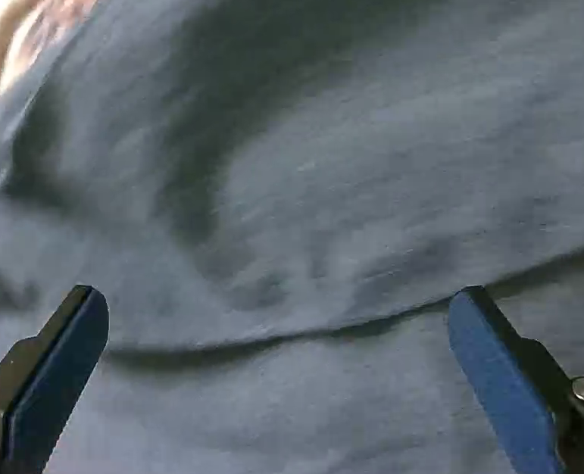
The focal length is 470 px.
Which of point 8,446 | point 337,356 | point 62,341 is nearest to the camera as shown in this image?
point 8,446

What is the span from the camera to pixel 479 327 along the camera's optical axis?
95 mm

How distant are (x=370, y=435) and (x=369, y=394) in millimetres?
19

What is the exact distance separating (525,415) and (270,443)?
143mm

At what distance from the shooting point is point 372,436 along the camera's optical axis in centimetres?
17.2

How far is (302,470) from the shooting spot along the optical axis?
0.616 ft

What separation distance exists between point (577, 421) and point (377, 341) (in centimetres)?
10.5

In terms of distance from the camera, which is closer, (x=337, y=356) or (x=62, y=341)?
(x=62, y=341)

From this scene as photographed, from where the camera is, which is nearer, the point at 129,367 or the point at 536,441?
the point at 536,441

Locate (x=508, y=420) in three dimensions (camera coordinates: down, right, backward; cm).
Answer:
(3.7, 4.2, -7.9)

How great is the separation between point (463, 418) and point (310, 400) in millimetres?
61

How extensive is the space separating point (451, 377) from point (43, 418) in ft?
0.434

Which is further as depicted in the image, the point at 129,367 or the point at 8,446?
the point at 129,367

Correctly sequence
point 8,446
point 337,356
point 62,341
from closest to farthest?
point 8,446 < point 62,341 < point 337,356

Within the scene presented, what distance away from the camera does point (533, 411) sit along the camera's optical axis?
0.229ft

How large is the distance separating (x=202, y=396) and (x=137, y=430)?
0.055 metres

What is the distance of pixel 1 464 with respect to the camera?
0.186ft

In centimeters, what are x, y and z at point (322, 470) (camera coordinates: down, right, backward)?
(10.1, 1.3, -18.4)

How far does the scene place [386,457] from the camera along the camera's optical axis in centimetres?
17.2

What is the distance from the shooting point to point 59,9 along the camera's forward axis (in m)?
0.215

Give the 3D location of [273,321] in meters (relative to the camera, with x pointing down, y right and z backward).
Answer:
(0.033, -0.007, -0.178)

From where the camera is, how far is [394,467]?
0.171m

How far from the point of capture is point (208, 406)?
20.5cm
